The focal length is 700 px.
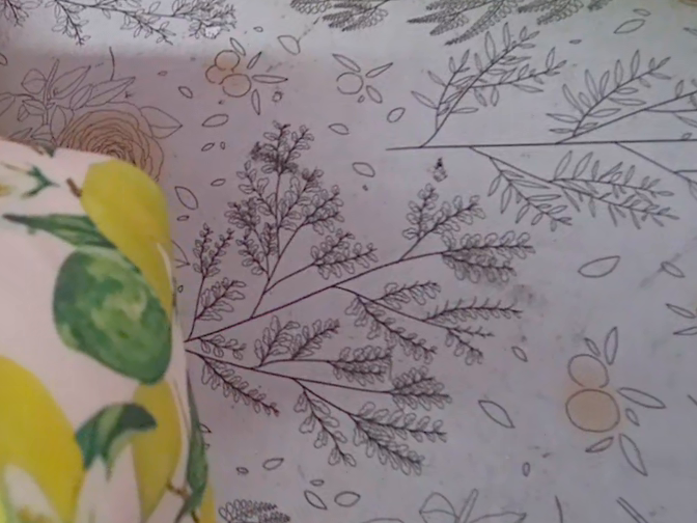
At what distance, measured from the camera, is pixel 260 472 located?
211 mm

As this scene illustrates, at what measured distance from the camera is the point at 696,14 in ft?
0.901

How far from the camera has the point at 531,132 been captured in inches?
10.03

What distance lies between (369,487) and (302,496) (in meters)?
0.019

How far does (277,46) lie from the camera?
252mm

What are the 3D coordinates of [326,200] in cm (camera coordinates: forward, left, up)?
(23.8, 0.9, 1.8)

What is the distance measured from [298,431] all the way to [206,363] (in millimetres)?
32

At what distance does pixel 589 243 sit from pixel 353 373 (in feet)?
0.255

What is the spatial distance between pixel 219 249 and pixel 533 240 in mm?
92

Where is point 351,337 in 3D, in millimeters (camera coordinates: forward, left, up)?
(227, 1, -21)

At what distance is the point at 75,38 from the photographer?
0.793 ft

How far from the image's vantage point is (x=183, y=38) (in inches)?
9.75

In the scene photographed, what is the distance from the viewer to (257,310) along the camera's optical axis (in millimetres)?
225

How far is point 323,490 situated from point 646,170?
0.434 ft

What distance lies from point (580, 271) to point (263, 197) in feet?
0.302

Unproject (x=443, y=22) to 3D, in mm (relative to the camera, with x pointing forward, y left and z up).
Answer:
(262, -28, 76)

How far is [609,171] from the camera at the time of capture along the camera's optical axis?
25.4 cm

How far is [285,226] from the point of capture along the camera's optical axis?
23.3cm
